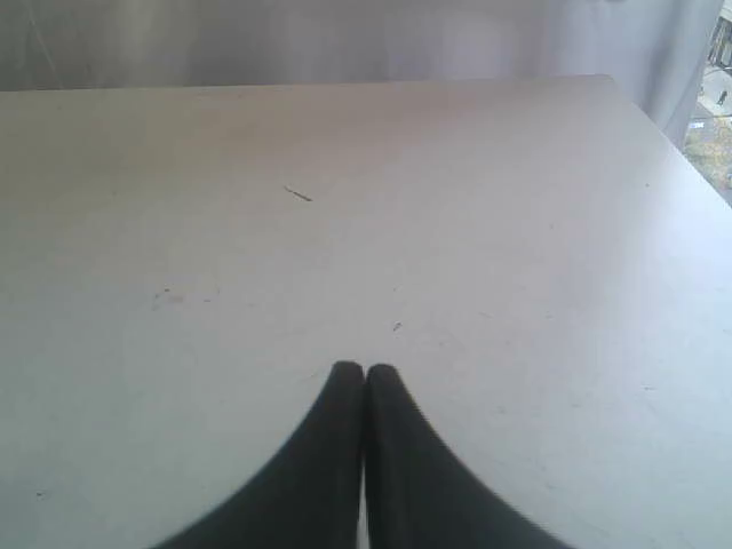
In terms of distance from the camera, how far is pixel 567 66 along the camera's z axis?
0.796m

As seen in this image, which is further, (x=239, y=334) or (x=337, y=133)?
(x=337, y=133)

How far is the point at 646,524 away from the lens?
10.27 inches

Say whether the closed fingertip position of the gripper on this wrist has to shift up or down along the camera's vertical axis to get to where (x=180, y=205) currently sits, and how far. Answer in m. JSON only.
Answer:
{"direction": "up", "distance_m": 0.074}

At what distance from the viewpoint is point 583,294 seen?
0.394 metres

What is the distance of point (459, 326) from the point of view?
372 mm

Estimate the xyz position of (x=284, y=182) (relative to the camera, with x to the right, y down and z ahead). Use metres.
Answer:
(-0.078, -0.067, 0.544)

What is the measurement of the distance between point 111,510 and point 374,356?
6.36 inches

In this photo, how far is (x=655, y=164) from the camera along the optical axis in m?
0.544

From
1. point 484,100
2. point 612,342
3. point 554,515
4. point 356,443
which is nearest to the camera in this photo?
point 356,443

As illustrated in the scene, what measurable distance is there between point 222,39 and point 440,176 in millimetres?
424

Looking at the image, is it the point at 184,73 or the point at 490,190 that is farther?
the point at 184,73

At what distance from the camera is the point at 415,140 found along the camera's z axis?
0.609 meters

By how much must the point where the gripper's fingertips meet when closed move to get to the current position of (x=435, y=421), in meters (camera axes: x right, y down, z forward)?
(0.039, 0.062, 0.191)

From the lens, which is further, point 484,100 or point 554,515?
point 484,100

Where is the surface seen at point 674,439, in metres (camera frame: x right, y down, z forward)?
(0.162, 0.098, 0.297)

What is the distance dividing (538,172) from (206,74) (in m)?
0.512

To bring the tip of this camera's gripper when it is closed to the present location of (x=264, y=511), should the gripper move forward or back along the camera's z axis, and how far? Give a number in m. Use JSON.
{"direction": "back", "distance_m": 0.055}

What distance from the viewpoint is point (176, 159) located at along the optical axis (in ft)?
1.947

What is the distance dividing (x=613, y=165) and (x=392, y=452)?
53.1 cm

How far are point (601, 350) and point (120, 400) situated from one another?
0.290 metres

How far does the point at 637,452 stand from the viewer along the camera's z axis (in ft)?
0.957

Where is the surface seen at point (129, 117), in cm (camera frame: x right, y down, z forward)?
(-28.8, -16.4, 69.5)

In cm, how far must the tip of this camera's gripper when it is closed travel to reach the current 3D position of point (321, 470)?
4.5

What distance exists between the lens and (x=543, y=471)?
11.20 inches

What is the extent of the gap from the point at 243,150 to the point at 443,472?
564mm

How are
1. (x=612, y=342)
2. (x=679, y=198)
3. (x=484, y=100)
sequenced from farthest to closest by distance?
(x=484, y=100) > (x=679, y=198) > (x=612, y=342)
